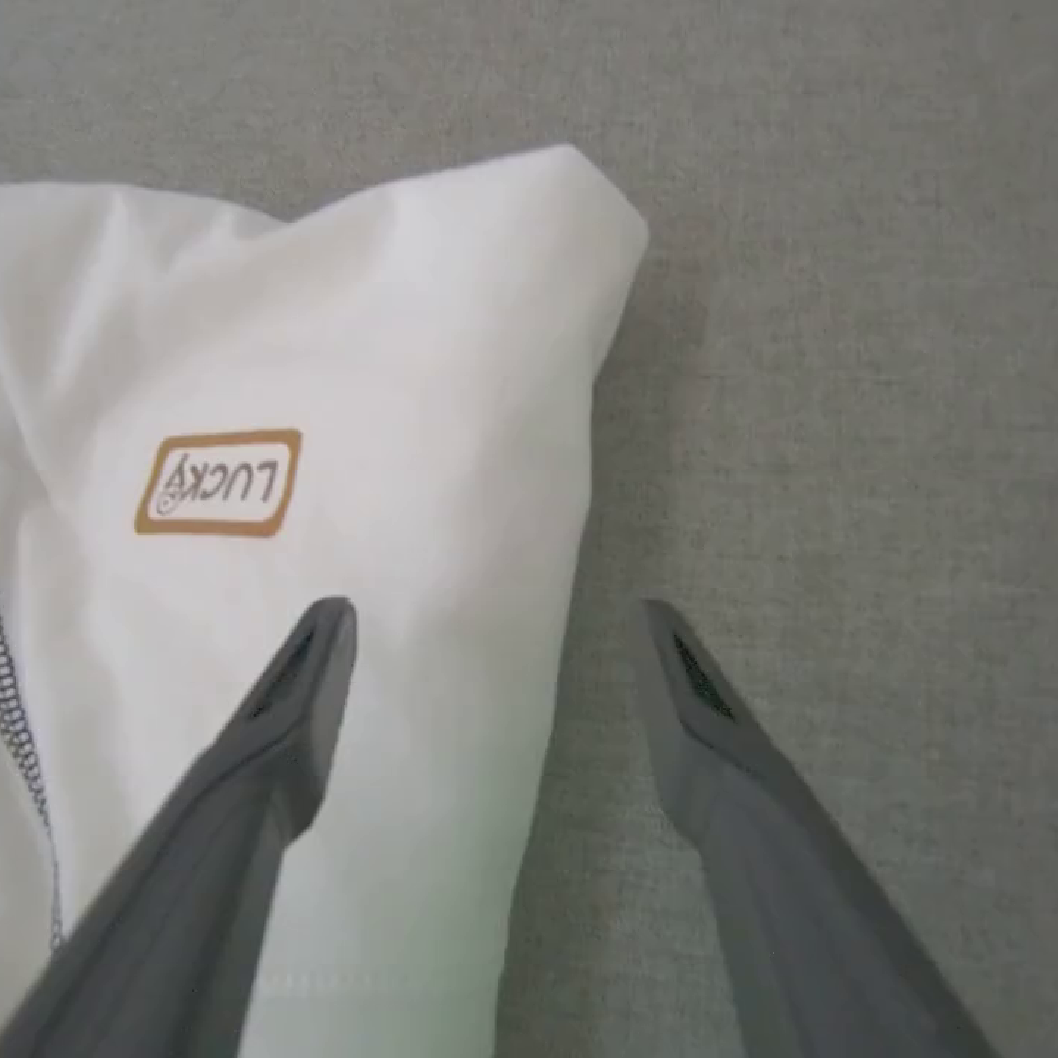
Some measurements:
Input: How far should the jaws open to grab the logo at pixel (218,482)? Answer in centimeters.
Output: 2
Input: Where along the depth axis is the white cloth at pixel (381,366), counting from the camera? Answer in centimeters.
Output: 14
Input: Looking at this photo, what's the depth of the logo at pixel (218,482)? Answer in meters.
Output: 0.15
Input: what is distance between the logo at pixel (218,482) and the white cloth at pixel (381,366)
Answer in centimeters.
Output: 4
